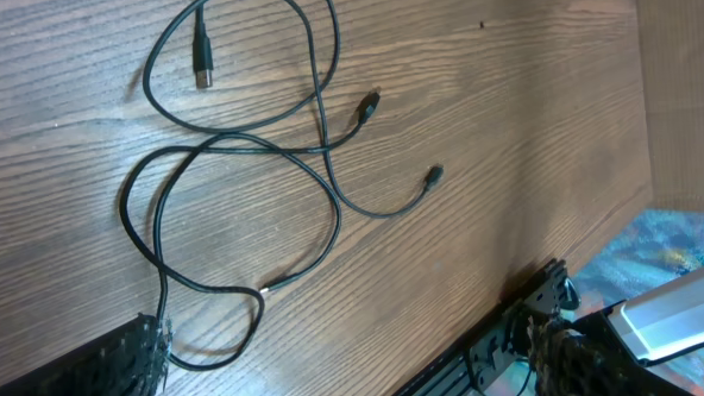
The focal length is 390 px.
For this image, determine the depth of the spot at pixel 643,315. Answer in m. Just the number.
0.369

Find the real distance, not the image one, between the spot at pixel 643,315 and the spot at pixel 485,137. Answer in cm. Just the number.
26.0

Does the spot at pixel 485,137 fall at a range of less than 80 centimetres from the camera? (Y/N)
Y

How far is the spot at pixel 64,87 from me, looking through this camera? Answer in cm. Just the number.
25.9

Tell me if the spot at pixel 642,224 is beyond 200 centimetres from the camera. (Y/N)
N

